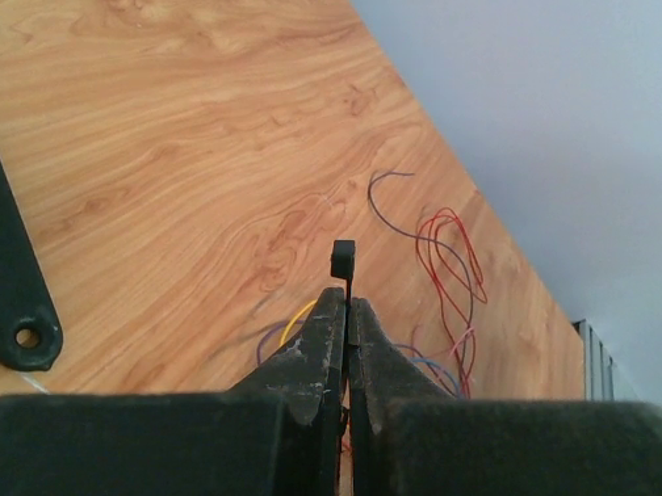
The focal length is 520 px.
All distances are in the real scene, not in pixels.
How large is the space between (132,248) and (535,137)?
57.3 centimetres

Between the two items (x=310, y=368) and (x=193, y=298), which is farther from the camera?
(x=193, y=298)

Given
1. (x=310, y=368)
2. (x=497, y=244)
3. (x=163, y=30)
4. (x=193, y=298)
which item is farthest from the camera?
(x=497, y=244)

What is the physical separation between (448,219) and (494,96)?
229 millimetres

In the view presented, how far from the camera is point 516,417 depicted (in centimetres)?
3.3

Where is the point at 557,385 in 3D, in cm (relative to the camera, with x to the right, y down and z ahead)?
(24.8, 15.0, 55.4)

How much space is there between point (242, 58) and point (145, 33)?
0.085 m

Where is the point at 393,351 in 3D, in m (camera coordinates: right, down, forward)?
(0.012, 0.020, 0.100)

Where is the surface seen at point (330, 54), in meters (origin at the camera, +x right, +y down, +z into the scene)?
(-0.001, -0.194, 0.511)

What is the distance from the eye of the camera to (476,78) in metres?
0.663

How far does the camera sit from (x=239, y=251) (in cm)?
29.8

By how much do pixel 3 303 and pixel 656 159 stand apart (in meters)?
0.689

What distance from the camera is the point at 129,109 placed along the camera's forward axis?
28.5 cm

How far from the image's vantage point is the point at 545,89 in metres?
0.635

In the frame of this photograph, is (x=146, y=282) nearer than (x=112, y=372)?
No

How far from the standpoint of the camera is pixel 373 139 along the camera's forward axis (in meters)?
0.496

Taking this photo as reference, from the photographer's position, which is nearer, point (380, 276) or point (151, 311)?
point (151, 311)

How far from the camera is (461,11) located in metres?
0.637

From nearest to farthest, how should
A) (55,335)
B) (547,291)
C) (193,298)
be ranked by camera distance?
(55,335), (193,298), (547,291)

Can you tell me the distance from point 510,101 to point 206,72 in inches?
17.65

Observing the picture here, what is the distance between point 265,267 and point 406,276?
15.4 centimetres

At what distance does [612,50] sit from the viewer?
589 mm

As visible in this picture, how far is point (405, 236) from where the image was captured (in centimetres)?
45.2
